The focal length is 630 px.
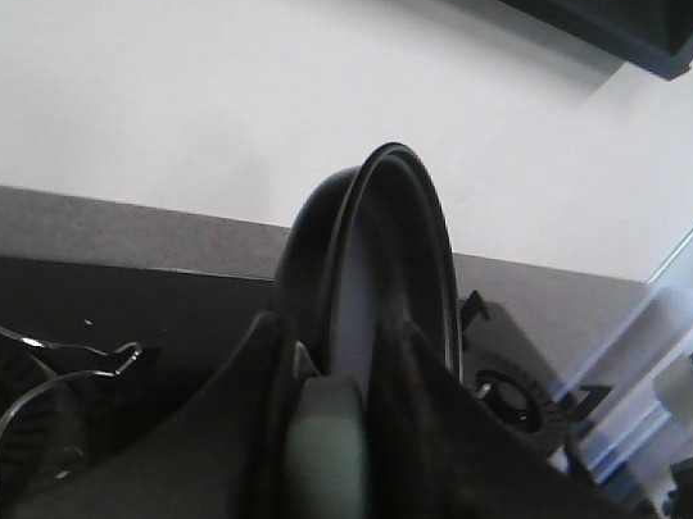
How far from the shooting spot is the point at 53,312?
1.445ft

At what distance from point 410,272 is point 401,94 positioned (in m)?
0.384

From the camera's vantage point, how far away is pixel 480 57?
2.097ft

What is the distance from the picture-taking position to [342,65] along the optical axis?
584 millimetres

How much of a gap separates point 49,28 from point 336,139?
0.280 meters

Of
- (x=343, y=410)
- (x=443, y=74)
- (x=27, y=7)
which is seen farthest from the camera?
(x=443, y=74)

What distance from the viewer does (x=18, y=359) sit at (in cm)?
36.5

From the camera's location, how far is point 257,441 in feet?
0.256

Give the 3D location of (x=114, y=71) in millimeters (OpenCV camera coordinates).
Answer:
(-190, -155, 508)

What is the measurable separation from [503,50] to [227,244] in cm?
34.8

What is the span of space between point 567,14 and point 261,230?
0.371 m

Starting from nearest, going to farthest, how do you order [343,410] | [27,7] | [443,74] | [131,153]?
[343,410] → [27,7] → [131,153] → [443,74]

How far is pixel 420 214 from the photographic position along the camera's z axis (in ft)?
0.946

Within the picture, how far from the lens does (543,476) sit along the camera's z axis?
0.071 meters

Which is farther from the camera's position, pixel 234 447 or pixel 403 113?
pixel 403 113

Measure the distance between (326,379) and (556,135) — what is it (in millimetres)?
721

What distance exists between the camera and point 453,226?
0.804m

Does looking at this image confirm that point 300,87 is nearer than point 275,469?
No

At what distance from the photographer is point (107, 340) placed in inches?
17.84

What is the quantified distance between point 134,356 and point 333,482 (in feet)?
1.162

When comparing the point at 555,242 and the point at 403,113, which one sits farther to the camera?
the point at 555,242

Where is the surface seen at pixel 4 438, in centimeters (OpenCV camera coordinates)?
(-17.5, 9.1, 33.0)

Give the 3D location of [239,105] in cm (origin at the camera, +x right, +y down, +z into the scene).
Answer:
(-9.9, -14.2, 57.4)
